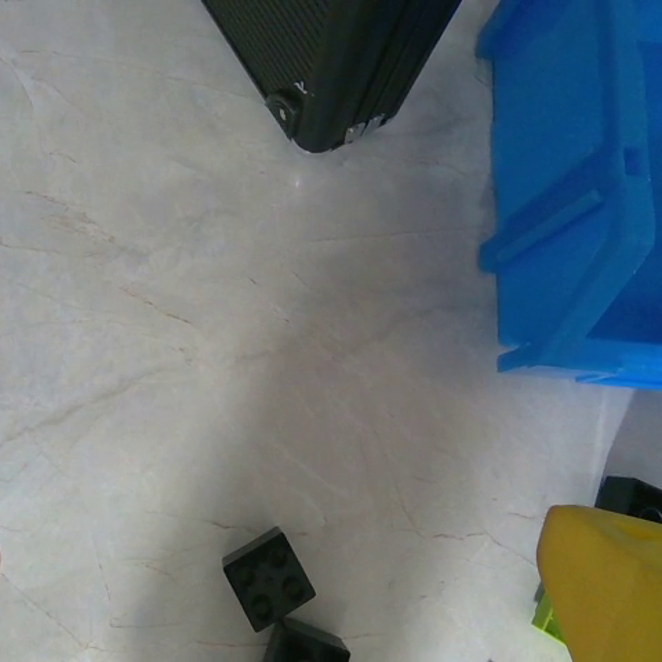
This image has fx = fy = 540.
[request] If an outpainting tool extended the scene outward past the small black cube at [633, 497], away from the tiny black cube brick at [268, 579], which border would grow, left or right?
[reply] right
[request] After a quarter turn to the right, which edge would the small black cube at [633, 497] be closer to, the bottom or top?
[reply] bottom
